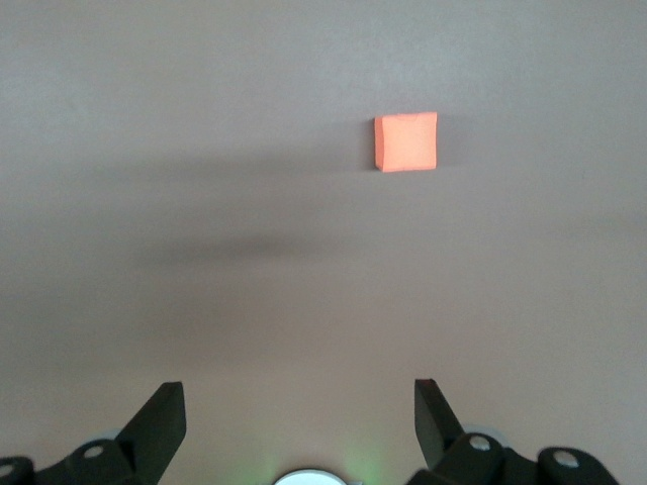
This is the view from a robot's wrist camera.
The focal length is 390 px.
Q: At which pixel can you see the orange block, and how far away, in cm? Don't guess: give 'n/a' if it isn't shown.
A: (407, 141), 44.2 centimetres
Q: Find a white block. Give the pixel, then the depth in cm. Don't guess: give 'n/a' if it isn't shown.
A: n/a
